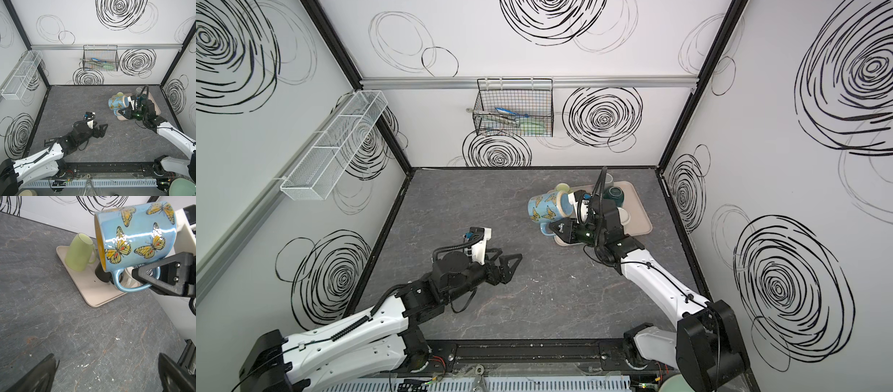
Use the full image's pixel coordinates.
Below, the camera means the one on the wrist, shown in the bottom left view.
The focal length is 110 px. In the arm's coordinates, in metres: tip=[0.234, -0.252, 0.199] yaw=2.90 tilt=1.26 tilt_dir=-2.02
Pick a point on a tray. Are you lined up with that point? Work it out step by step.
Tray: at (87, 290)
Going straight down, the gripper lands at: (54, 381)
Gap right in the picture ~ 0.036 m
Gap up in the picture ~ 0.245 m
Picture right, in the arm's axes = (cos(yaw), sin(yaw)) = (cos(2.90), sin(2.90)) = (-0.971, 0.239)
Picture up, in the arm's axes = (-sin(yaw), cos(yaw)) = (-0.239, -0.971)
Move = gap right * picture right + gap up * picture up = 0.036 * (-0.971, 0.239) + 0.245 * (-0.239, -0.971) = (-0.094, -0.229) m
New position = tip + move = (0.234, -0.252) + (-0.094, -0.229) = (0.140, -0.481) m
Distance to move = sqrt((-0.094)**2 + (-0.229)**2) = 0.248 m
Lined up (within 0.02 m)? 0.248 >= 0.02, so no
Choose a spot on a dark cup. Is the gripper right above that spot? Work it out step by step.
Dark cup: at (101, 275)
Going straight down, the gripper lands at: (54, 381)
Gap right in the picture ~ 0.076 m
Gap up in the picture ~ 0.332 m
Picture right, in the arm's axes = (cos(yaw), sin(yaw)) = (cos(2.90), sin(2.90)) = (-0.971, 0.239)
Picture up, in the arm's axes = (-sin(yaw), cos(yaw)) = (-0.239, -0.971)
Move = gap right * picture right + gap up * picture up = 0.076 * (-0.971, 0.239) + 0.332 * (-0.239, -0.971) = (-0.153, -0.304) m
New position = tip + move = (0.234, -0.252) + (-0.153, -0.304) = (0.081, -0.556) m
Distance to move = sqrt((-0.153)**2 + (-0.304)**2) = 0.340 m
Lined up (within 0.02 m)? 0.340 >= 0.02, so no
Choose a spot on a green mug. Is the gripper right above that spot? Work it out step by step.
Green mug: at (79, 253)
Going straight down, the gripper lands at: (54, 381)
Gap right in the picture ~ -0.036 m (as if seen from straight overhead; perspective puts the point's pixel right of the landing spot)
Gap up in the picture ~ 0.316 m
Picture right, in the arm's axes = (cos(yaw), sin(yaw)) = (cos(2.90), sin(2.90)) = (-0.971, 0.239)
Picture up, in the arm's axes = (-sin(yaw), cos(yaw)) = (-0.239, -0.971)
Move = gap right * picture right + gap up * picture up = -0.036 * (-0.971, 0.239) + 0.316 * (-0.239, -0.971) = (-0.041, -0.315) m
New position = tip + move = (0.234, -0.252) + (-0.041, -0.315) = (0.193, -0.567) m
Distance to move = sqrt((-0.041)**2 + (-0.315)**2) = 0.318 m
Lined up (within 0.02 m)? 0.318 >= 0.02, so no
